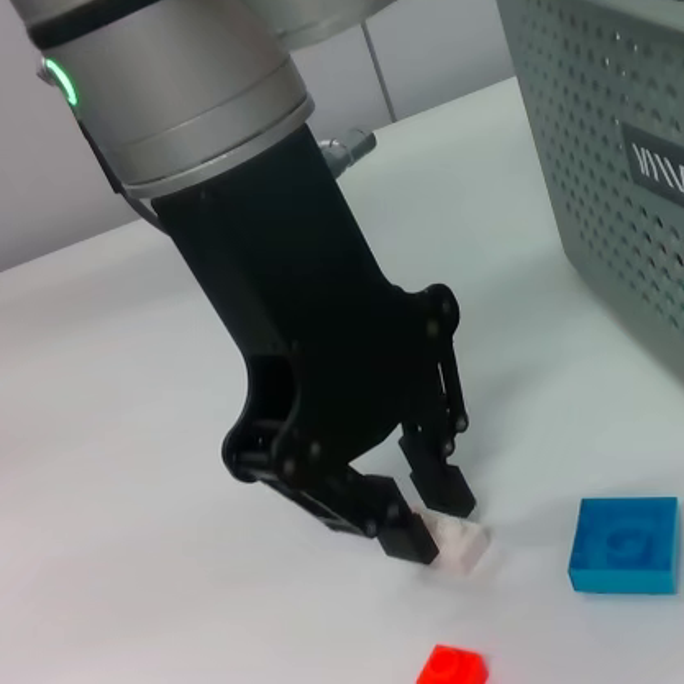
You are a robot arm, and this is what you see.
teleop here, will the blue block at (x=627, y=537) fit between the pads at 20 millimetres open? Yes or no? no
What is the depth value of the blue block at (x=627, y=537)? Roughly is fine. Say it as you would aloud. three hundred twelve millimetres
